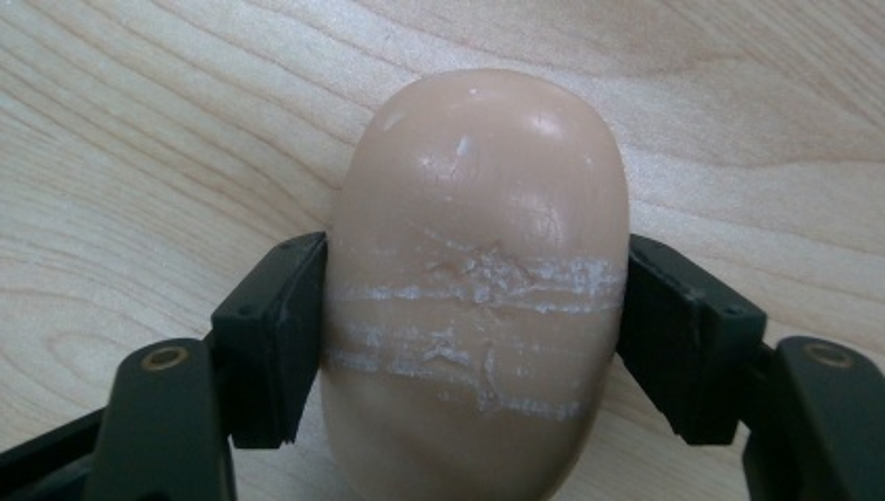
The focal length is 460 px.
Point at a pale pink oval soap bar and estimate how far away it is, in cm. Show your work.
Location: (476, 268)
Opposite edges: (326, 279), (620, 293)
Size in pixels = √((620 - 326)² + (293 - 279)²) = 294 px
Real size ≈ 5.2 cm
Distance from the camera = focal length · real size / size in pixels = 460 · 5.2 / 294 = 8.1 cm
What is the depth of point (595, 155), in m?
0.075
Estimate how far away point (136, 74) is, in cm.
10.0
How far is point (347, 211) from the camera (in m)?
0.081
